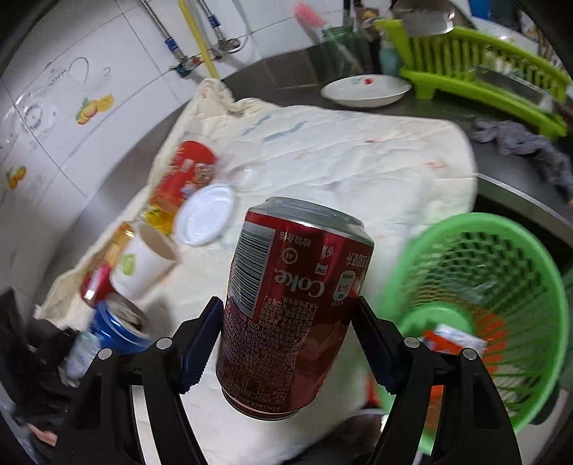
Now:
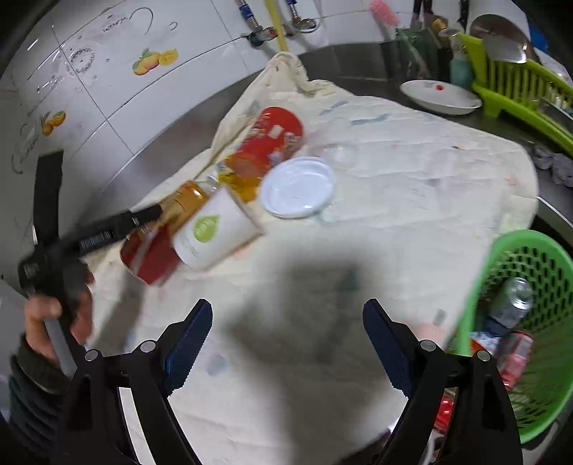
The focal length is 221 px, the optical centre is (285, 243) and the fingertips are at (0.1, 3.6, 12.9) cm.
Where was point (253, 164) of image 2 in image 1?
[168, 200]
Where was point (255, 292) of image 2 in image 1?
[172, 313]
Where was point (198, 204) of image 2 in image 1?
[125, 244]
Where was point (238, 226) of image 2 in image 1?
[151, 261]
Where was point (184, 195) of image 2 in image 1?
[120, 236]
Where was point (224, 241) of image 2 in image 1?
[145, 274]
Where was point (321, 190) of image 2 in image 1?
[224, 215]
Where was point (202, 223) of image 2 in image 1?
[126, 260]
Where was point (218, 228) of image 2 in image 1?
[136, 264]
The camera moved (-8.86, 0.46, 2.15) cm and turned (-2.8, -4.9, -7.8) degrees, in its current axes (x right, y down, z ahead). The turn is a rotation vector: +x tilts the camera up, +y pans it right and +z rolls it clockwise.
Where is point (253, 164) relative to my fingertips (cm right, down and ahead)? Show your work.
Match in image 1: (168, 200)
Lens distortion: too large to triangulate
Depth by eye ≈ 26.0 cm
Right of the camera ≈ -4.1 cm
Down from the camera ≈ -9.8 cm
From the fingertips = (right, down, depth) - fingertips = (-4.1, -9.8, 26.0) - (0.1, 3.6, 12.9) = (-4.2, -13.4, 13.1) cm
Would closing now pinch that exact spot? no
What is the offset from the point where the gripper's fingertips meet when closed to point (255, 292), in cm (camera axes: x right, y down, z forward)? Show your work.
Match in image 1: (172, 313)
Lens distortion: too large to triangulate
Depth by eye ≈ 21.0 cm
Right of the camera ≈ -3.0 cm
Down from the camera ≈ 4.8 cm
From the fingertips = (right, down, depth) - fingertips = (-3.0, 4.8, 21.0) - (0.1, 3.6, 12.9) = (-3.1, 1.2, 8.1) cm
Would closing now pinch that exact spot? no
